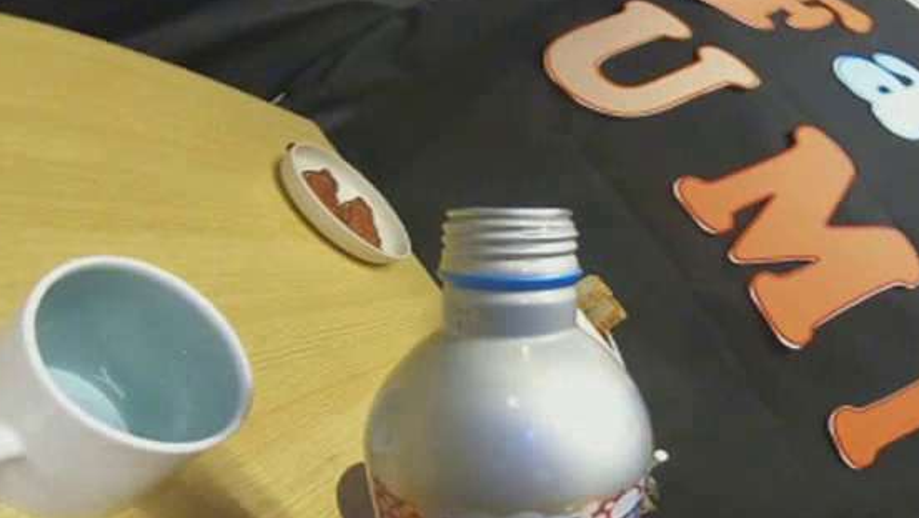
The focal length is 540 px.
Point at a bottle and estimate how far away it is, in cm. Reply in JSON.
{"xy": [505, 443], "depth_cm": 9.9}
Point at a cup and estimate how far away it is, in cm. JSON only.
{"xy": [105, 393], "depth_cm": 18.0}
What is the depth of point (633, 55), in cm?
80.1
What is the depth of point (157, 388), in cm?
18.1
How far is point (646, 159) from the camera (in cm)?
80.2
